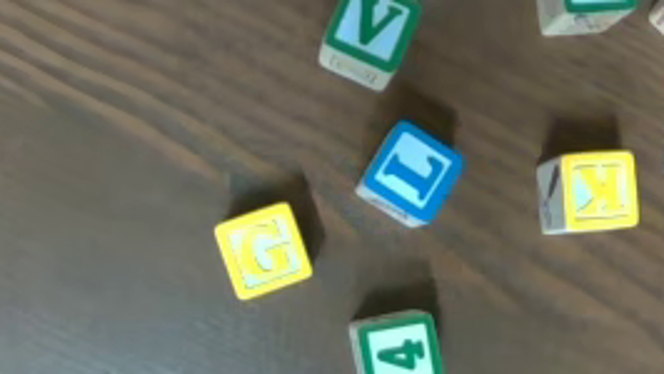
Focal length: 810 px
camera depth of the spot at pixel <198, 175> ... 34 centimeters
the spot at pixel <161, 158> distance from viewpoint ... 34 centimeters
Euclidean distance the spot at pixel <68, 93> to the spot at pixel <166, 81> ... 4 centimeters
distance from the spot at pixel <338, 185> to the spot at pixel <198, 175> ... 6 centimeters
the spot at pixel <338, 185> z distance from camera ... 34 centimeters
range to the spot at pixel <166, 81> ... 34 centimeters
